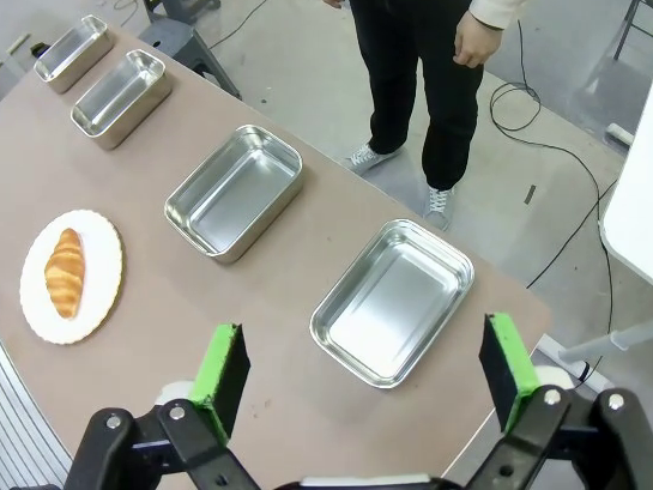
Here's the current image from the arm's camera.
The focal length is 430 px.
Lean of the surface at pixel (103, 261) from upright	84°
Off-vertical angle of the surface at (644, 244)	90°
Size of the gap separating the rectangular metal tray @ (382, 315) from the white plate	11.7in
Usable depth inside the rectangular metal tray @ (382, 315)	1.9in
